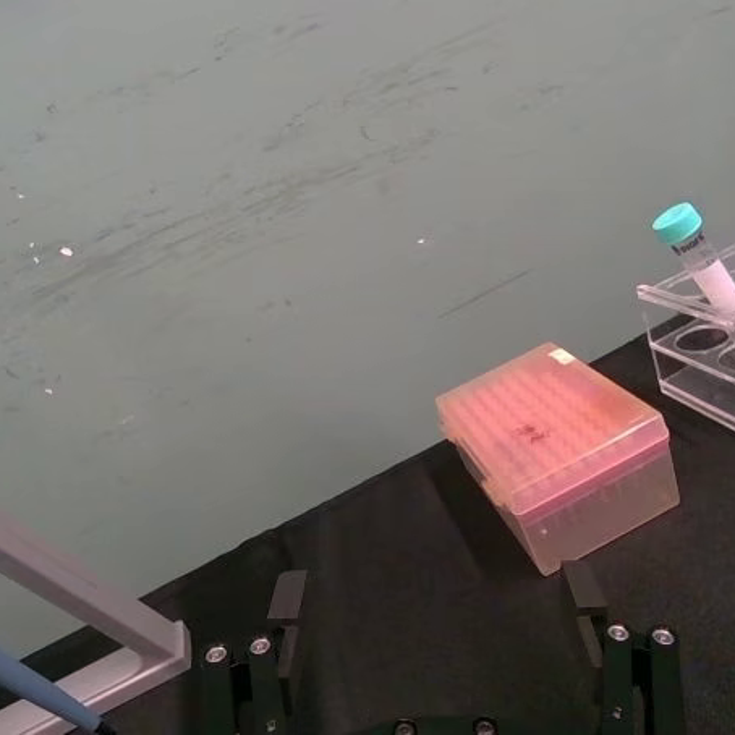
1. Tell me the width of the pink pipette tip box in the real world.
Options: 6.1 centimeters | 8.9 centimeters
8.9 centimeters
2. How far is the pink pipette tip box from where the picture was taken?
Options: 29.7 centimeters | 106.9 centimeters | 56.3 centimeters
29.7 centimeters
